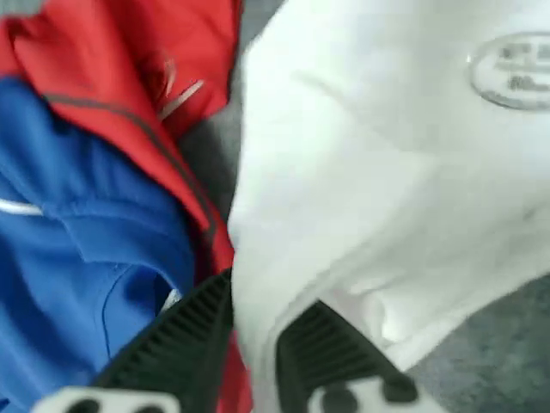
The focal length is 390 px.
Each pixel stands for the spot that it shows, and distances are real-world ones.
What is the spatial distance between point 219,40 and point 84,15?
2.24 inches

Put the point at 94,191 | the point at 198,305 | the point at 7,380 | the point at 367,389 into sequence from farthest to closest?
the point at 7,380 > the point at 94,191 > the point at 198,305 > the point at 367,389

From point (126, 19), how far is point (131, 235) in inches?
3.82

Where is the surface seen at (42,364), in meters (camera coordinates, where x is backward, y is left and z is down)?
(-0.162, 0.096, 0.065)

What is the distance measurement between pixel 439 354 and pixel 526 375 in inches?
1.70

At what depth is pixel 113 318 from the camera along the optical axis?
0.16 metres

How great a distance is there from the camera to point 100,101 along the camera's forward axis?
15.4 centimetres

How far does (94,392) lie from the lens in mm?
73

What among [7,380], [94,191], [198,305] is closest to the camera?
[198,305]

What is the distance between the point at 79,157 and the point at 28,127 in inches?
0.86

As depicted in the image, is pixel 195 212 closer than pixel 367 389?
No

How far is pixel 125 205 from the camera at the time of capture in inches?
6.01

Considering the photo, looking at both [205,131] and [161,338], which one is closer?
[161,338]

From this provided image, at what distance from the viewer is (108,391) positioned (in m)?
0.07

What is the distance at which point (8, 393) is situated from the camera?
0.18 m

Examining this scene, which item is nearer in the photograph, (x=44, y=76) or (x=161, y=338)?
(x=161, y=338)

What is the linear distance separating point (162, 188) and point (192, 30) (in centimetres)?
7.3

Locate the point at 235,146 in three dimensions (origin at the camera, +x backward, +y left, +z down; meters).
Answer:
(-0.197, 0.020, -0.031)

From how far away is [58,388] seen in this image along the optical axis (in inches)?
6.49

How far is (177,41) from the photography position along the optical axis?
0.575 feet

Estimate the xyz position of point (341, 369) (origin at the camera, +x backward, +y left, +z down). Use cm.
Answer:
(-8.4, -1.5, 3.5)

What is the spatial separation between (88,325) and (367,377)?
0.13 m

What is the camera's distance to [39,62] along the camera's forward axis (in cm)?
16.9
